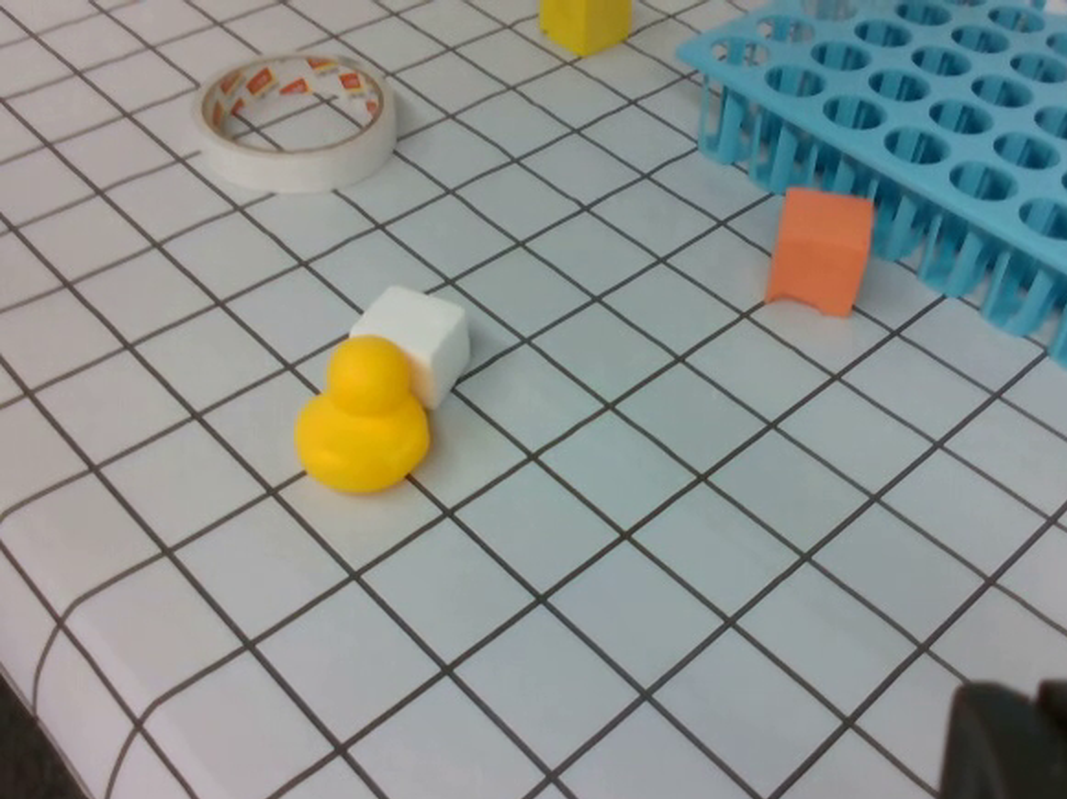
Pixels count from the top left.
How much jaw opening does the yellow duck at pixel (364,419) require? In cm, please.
about 4.2 cm
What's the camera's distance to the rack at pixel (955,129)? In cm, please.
about 50.8 cm
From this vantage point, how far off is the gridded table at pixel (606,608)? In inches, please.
about 14.2 in
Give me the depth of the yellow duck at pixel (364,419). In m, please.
about 0.385 m
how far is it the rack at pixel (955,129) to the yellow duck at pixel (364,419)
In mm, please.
about 307 mm
